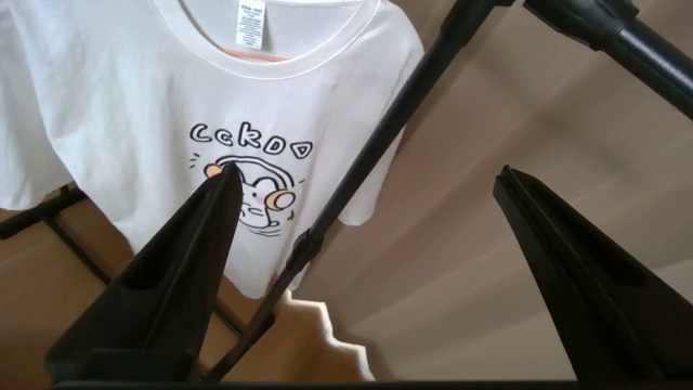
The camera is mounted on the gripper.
(1) In this image, is the surface at (x=666, y=257) over 70 centimeters away from the camera?
Solution: No.
(2) For this image, determine the depth of the surface at (x=282, y=339). (Unit: cm)
Solution: About 111.3 centimeters from the camera.
(3) Tell me how far it is between the surface at (x=666, y=257) and the surface at (x=218, y=333). (Unit: cm)
Solution: Roughly 105.2 centimeters in a straight line.
